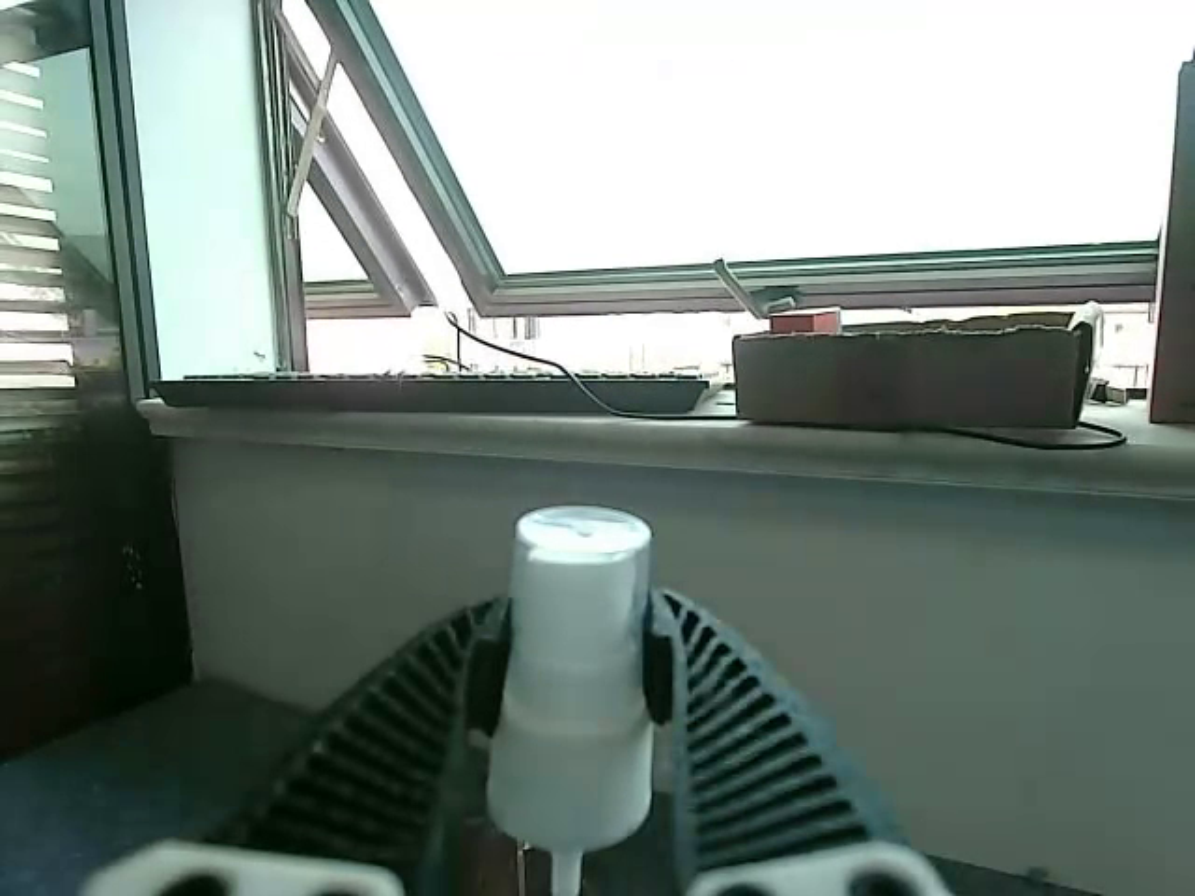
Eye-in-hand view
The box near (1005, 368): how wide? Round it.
About 6cm
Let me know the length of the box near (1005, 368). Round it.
About 18cm
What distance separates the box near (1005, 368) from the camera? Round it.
About 43cm
